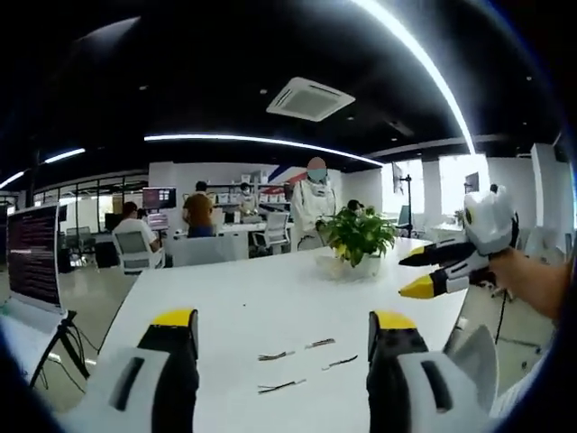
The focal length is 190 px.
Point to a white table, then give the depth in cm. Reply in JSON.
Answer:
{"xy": [234, 308], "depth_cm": 62.1}

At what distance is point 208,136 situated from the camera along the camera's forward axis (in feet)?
12.036

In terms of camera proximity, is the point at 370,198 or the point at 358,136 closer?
the point at 358,136

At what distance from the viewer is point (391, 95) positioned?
6.914 ft

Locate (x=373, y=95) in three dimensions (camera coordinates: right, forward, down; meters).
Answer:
(1.386, 2.227, -2.034)

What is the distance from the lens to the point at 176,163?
491.1 cm

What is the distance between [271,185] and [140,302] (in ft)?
19.138

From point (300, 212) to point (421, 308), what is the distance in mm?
1344

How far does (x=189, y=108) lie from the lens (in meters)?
2.445

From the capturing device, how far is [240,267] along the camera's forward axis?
1.097 m

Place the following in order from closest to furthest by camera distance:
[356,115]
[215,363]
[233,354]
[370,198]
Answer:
[215,363], [233,354], [356,115], [370,198]

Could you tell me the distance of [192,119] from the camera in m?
2.851

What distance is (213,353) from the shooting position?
375mm

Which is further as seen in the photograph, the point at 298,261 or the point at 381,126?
the point at 381,126

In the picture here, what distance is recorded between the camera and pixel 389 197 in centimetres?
526.5

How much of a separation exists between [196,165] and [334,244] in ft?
18.259

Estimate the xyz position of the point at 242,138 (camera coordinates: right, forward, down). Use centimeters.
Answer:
(-99.0, 397.4, -198.6)

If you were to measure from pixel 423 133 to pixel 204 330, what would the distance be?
17.044 ft

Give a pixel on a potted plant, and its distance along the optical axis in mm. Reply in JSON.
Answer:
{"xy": [359, 237], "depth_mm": 825}
